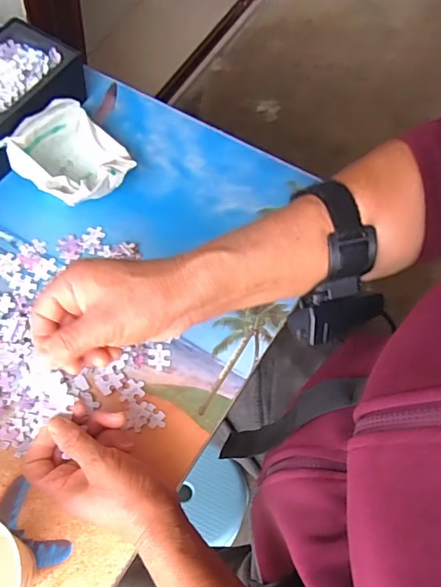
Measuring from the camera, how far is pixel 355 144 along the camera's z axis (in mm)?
1390

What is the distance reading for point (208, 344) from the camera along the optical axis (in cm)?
44.6

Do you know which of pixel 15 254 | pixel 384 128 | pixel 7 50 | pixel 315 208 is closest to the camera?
pixel 315 208

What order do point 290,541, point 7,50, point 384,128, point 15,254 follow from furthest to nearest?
point 384,128 → point 7,50 → point 15,254 → point 290,541

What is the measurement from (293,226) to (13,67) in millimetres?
382

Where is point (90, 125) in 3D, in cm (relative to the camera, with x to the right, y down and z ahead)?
(-14.0, -15.8, 53.2)

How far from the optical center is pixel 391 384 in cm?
23.6

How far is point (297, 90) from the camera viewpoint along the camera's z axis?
1463 mm

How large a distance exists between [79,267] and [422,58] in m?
1.452

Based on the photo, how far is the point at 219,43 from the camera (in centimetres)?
150.5

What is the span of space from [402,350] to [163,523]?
0.615 feet

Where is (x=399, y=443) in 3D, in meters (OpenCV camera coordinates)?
(0.080, 0.071, 0.211)

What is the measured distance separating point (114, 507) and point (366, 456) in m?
0.175

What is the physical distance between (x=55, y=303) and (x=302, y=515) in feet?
0.762

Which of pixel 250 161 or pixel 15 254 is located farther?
pixel 250 161

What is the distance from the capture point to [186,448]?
38.1cm

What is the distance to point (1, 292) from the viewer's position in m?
0.442

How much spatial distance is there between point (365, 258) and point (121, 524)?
0.854 feet

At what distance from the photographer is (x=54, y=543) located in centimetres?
31.7

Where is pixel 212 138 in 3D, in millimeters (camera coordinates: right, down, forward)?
(-17, -156, 598)

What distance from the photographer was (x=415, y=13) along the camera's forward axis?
1.643 m

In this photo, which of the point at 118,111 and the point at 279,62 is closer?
the point at 118,111

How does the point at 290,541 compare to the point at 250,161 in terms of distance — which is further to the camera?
the point at 250,161
